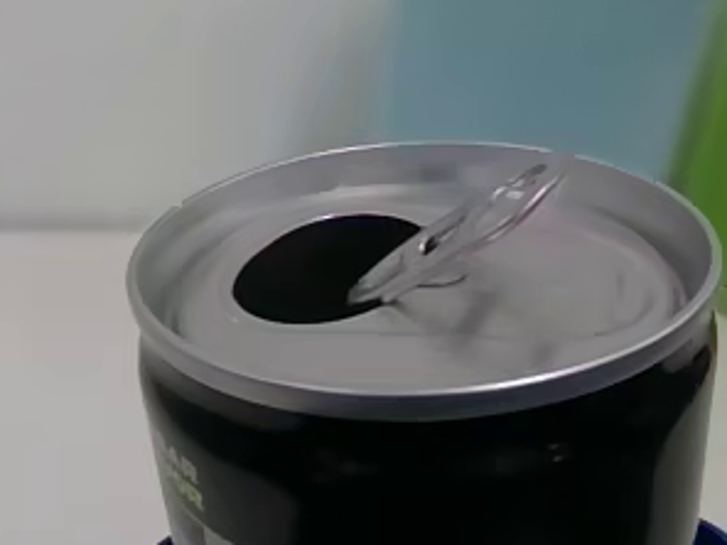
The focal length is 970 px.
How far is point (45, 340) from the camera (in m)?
0.477
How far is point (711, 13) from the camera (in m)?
0.447
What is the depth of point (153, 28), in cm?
55.2
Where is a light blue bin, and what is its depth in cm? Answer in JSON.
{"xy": [482, 18], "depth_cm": 41.1}
